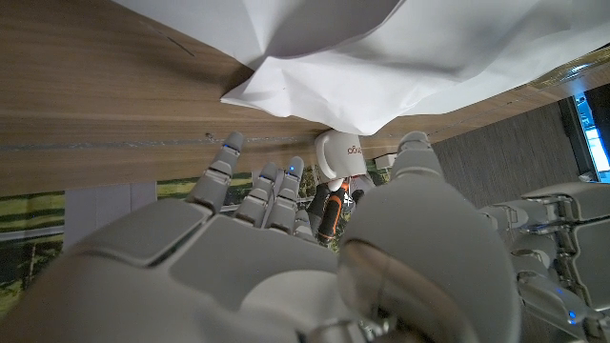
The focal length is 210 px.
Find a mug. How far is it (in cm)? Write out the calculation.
Location: (341, 163)
Opposite edges: (318, 158), (361, 149)
Span in pixels = √((361 - 318)² + (158 - 149)²) = 44 px
Real span ≈ 8.6 cm
Distance = focal length × real span / span in pixels = 210 × 8.6 / 44 = 41.0 cm
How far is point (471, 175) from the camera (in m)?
1.686
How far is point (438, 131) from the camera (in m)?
0.625
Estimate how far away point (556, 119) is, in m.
1.329
